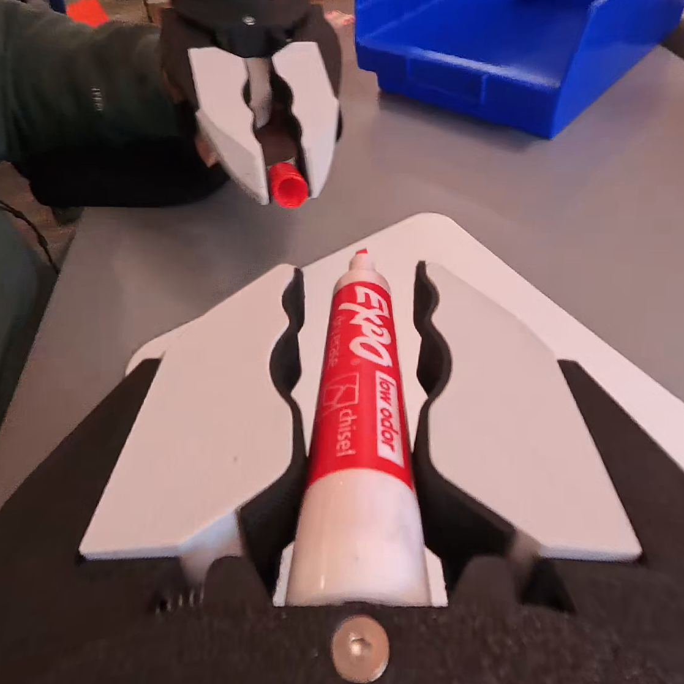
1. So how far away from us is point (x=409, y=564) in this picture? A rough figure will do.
Point (x=409, y=564) lies at roughly 0.06 meters from the camera.
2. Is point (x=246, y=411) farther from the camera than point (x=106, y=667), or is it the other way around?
Out of point (x=246, y=411) and point (x=106, y=667), the one further from the camera is point (x=246, y=411).
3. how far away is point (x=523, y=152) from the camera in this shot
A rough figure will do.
The distance from the camera to point (x=523, y=152) is 0.38 meters.
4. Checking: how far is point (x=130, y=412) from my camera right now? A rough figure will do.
The image puts point (x=130, y=412) at a depth of 0.08 meters.
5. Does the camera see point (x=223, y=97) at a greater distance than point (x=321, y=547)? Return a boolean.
True
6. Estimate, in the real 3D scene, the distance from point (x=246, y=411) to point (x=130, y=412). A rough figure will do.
The segment joining point (x=246, y=411) and point (x=130, y=412) has a length of 0.02 meters.
